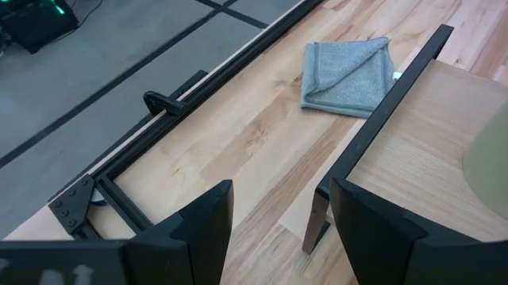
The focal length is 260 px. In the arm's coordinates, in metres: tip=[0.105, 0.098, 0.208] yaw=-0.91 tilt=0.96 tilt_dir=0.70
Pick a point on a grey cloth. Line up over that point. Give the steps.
Grey cloth: pixel (348, 67)
Spot straight below the gripper: (279, 274)
Gap right in the picture ≈ 0.134 m
Gap up in the picture ≈ 0.315 m
Picture right, in the arm's axes = (cos(yaw), sin(yaw)) = (cos(-0.91), sin(-0.91)) = (0.614, -0.790)
Picture up, in the arm's axes = (-sin(yaw), cos(yaw)) = (0.790, 0.614)
Move = gap right · picture right + gap up · picture up = 0.134 · (0.614, -0.790) + 0.315 · (0.790, 0.614) = (0.331, 0.088) m
New position = tip + move = (0.105, 0.098) + (0.331, 0.088) = (0.436, 0.186) m
Length of the move = √(0.331² + 0.088²) = 0.342 m
Lined up to begin with (within 0.02 m)? 0.342 ≥ 0.02, so no
